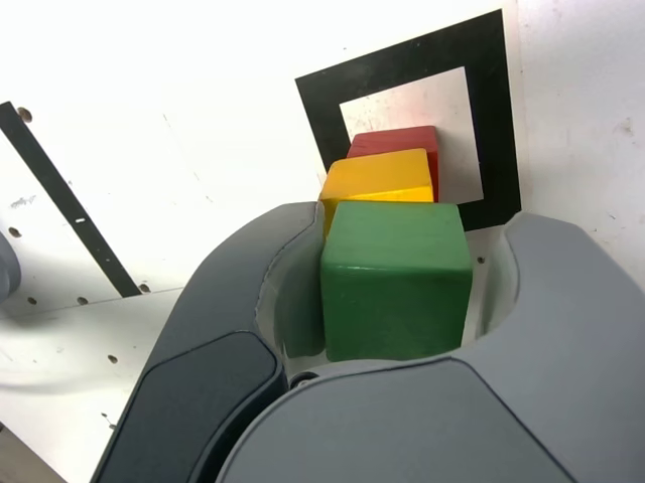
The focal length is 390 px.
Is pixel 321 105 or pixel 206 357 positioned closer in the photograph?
pixel 206 357

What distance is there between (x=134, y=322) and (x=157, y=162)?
15.0cm

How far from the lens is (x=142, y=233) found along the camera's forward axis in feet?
0.882

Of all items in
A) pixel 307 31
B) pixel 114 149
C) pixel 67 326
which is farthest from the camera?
pixel 67 326

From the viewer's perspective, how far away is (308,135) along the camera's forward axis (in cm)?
21.2

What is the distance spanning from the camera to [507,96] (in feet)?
0.608

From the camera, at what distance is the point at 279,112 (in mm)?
209

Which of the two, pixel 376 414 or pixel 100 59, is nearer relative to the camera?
pixel 376 414

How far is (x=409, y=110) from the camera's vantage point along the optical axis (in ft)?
0.645

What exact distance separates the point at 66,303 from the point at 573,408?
0.364 m

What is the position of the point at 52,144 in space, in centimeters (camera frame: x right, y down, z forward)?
(-16.7, -6.1, 24.4)

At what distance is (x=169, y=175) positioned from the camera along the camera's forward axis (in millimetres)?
241

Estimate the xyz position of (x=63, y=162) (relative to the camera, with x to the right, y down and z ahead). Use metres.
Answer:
(-0.163, -0.051, 0.249)

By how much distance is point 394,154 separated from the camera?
0.520 ft

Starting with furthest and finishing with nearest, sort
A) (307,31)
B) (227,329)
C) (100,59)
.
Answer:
(100,59), (307,31), (227,329)

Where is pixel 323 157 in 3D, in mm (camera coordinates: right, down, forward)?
(2, -47, 217)

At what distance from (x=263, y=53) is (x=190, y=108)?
0.170 ft

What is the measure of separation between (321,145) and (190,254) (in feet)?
0.401

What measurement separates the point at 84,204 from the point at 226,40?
0.153 metres

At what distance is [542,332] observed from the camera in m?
0.064

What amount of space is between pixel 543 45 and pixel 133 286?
11.66 inches

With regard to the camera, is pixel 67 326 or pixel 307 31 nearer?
pixel 307 31

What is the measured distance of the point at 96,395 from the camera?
39.0cm
